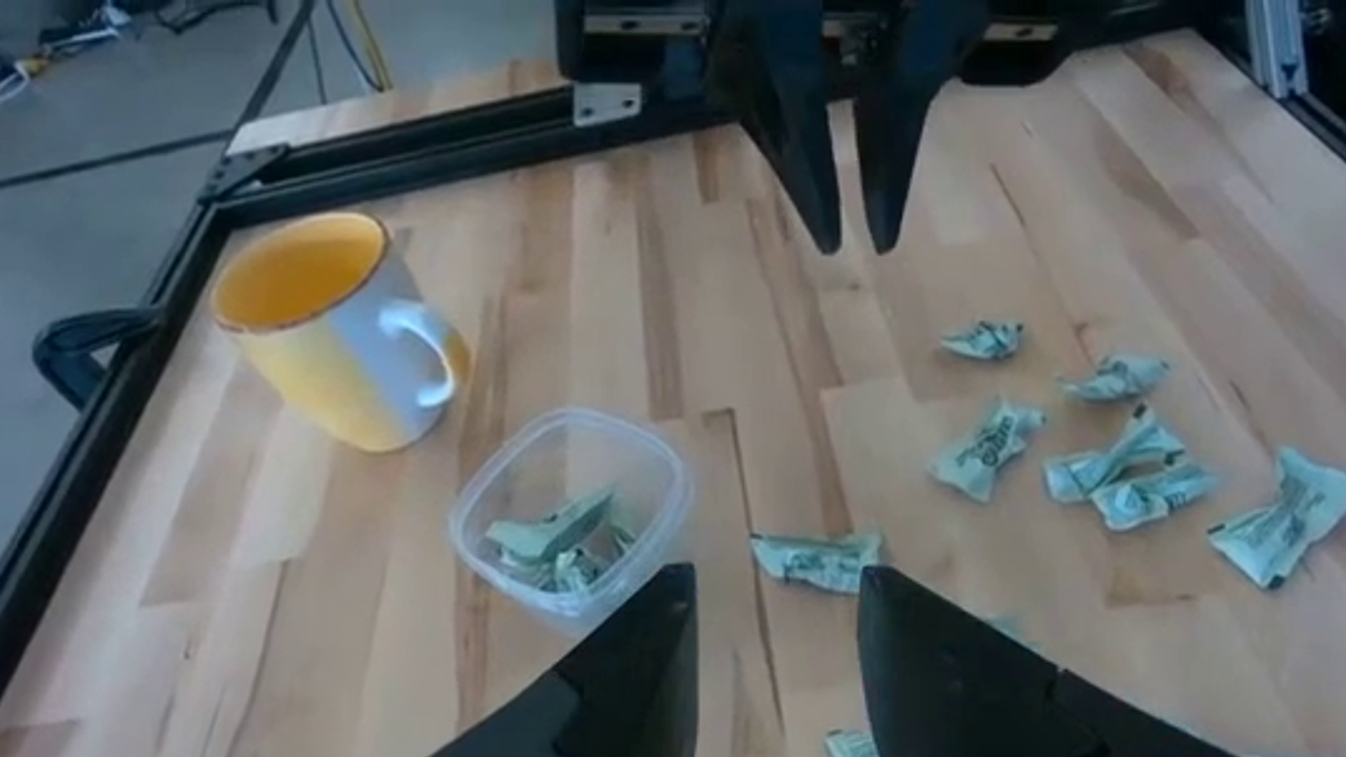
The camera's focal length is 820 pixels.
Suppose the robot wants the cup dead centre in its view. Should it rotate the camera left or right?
left
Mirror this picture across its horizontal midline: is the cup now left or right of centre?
left
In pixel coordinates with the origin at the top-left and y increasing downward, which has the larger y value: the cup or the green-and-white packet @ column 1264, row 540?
the green-and-white packet
